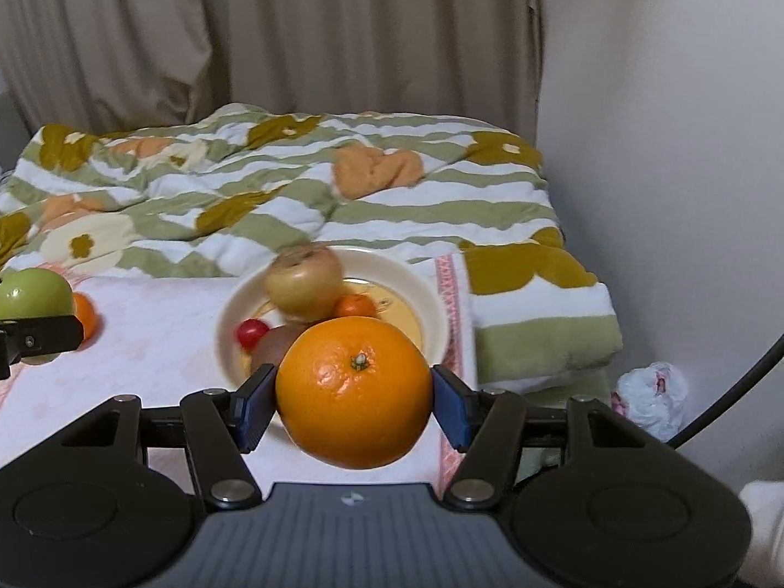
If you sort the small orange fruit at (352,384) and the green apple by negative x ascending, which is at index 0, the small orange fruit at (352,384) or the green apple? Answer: the small orange fruit
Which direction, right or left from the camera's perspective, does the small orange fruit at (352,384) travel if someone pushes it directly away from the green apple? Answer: right
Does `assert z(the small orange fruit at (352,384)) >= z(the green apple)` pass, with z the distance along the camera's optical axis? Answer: no
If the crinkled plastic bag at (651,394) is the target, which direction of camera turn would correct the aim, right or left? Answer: right
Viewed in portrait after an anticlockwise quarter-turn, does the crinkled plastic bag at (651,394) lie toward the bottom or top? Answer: top
